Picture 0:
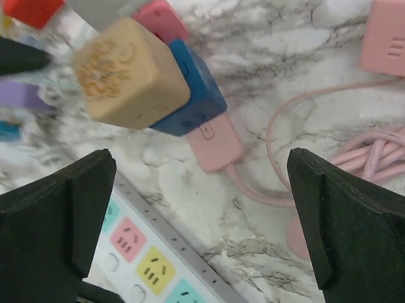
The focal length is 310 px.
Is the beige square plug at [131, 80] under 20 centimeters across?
yes
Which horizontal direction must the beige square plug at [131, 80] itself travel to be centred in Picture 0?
right
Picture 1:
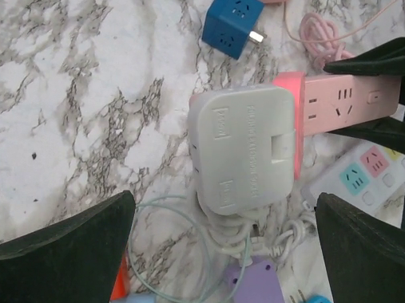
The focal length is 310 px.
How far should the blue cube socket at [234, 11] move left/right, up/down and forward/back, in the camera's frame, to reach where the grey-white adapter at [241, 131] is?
0.7 centimeters right, 17.6 centimeters down, 23.8 centimeters back
